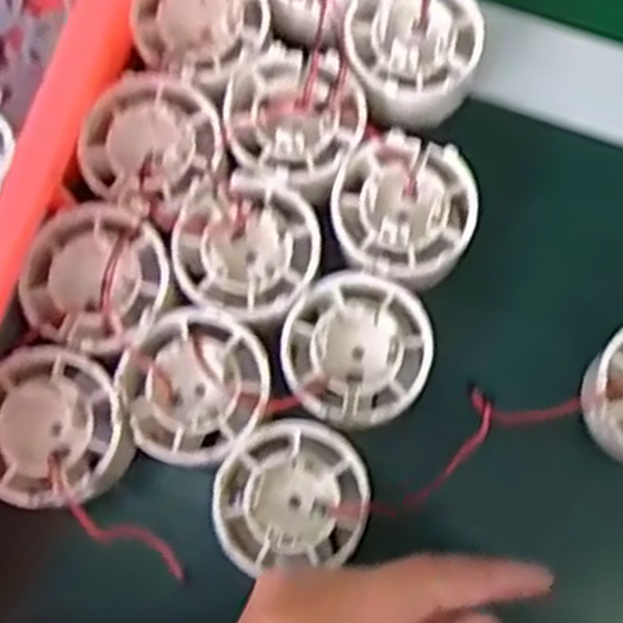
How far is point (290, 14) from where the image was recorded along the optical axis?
14.22 inches

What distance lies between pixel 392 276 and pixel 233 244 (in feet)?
0.20

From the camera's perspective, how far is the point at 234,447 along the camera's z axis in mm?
322

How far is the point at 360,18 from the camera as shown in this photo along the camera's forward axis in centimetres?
35.6

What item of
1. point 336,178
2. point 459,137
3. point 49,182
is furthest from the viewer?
point 459,137

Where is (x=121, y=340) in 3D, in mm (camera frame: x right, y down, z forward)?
(-66, 10, 334)

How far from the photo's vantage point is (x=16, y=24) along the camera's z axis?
396mm

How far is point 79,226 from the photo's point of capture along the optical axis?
344 millimetres

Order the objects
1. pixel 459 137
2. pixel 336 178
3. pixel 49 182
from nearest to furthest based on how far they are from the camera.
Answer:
1. pixel 49 182
2. pixel 336 178
3. pixel 459 137

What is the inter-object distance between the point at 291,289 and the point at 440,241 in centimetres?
5.7

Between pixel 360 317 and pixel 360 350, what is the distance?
0.01 metres

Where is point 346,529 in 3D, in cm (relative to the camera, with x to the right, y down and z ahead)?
(1.2, 7.4, 31.9)

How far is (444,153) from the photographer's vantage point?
13.40 inches

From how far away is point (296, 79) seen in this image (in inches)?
14.05

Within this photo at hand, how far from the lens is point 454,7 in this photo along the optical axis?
35.7 cm

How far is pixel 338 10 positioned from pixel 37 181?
0.13m

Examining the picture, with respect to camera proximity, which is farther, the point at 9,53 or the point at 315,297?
the point at 9,53

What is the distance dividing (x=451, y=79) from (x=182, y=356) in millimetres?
142

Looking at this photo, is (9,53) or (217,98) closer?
(217,98)

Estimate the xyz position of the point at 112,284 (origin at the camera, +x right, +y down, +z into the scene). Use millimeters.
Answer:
(-69, -9, 333)

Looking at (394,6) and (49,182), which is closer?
(49,182)

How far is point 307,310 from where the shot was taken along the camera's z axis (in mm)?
336

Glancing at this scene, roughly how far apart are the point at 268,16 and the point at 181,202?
3.20 inches
